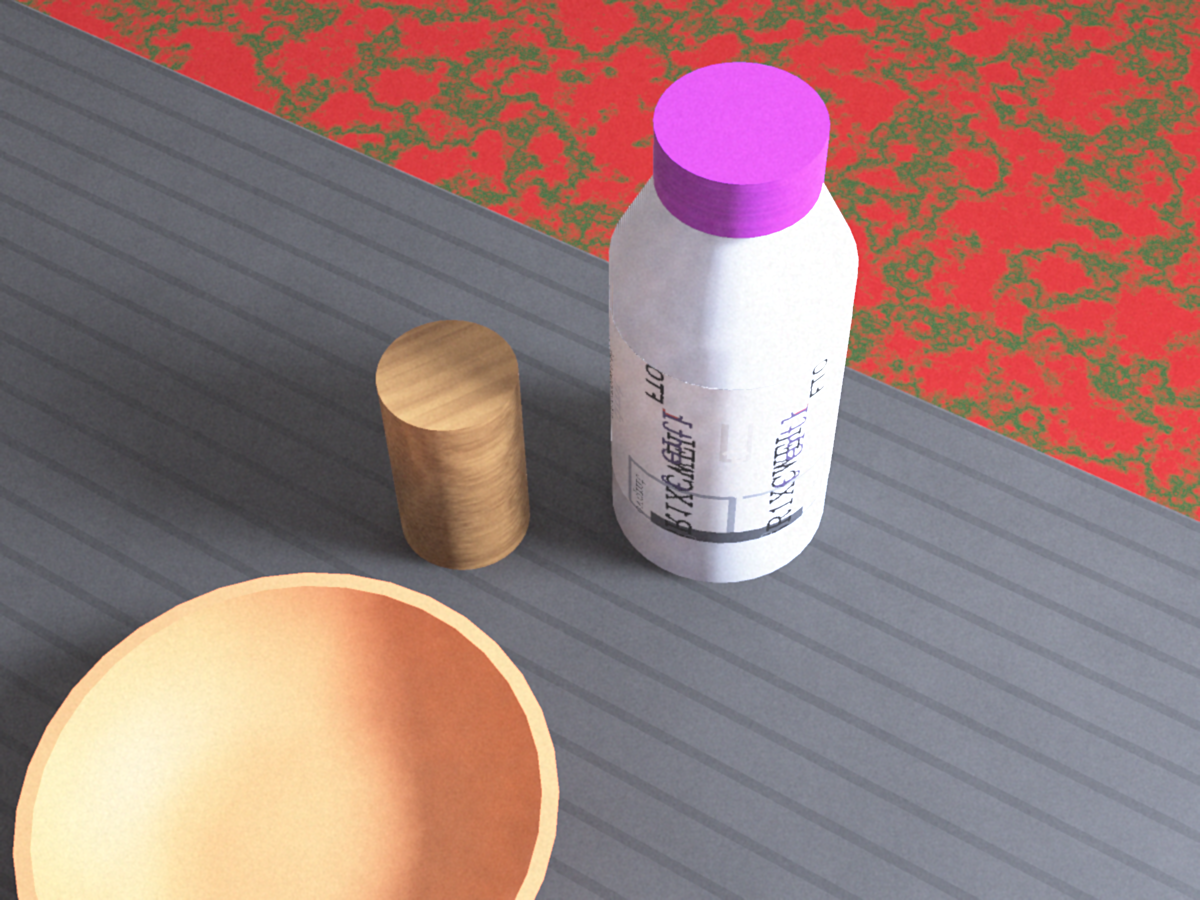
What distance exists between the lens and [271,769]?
14.00 inches

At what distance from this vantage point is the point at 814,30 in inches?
69.52

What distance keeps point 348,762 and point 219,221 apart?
0.515 ft

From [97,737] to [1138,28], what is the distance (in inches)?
63.45

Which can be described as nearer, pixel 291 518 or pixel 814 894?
pixel 814 894

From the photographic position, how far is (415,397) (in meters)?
0.353

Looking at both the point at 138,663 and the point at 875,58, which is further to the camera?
the point at 875,58

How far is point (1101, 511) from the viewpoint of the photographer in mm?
394

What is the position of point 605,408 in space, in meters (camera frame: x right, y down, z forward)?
(0.001, -0.009, 0.413)

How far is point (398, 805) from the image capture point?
0.351m

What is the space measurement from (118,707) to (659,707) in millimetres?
106

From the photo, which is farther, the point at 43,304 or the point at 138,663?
the point at 43,304

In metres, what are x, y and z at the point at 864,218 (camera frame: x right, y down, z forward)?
(0.234, -0.205, 1.615)

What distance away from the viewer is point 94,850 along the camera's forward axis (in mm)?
338

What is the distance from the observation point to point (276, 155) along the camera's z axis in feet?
1.521

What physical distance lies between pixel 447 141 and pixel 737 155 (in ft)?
4.609

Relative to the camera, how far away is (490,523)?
37.7 cm

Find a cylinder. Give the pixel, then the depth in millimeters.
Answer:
[455,442], 352 millimeters
